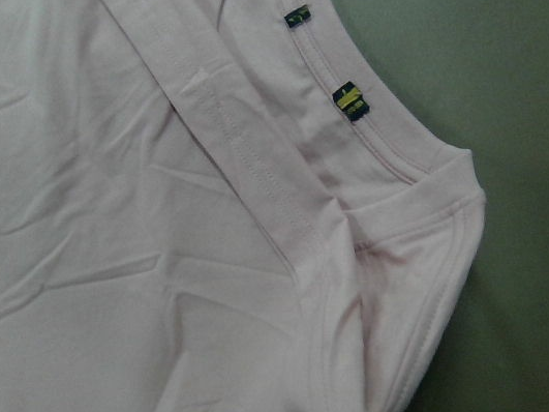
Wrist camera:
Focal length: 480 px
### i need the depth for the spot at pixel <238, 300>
About 25.4 centimetres

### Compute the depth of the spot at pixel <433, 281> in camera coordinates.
About 20.8 centimetres

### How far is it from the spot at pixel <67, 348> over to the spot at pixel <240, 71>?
About 17.9 centimetres

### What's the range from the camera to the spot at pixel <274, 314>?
About 24.8 centimetres

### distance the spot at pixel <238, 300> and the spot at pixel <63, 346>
About 10.5 centimetres

